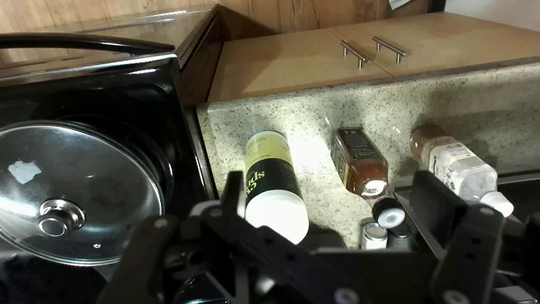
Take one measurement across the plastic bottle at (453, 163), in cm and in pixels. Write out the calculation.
Actual span ≈ 21.8 cm
Opposite edges: (412, 131), (512, 211)
Apparent span = √((512 − 412)² + (211 − 131)²) = 128 px
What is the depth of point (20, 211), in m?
0.495
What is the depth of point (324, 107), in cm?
55.5
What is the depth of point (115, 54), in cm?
48.7
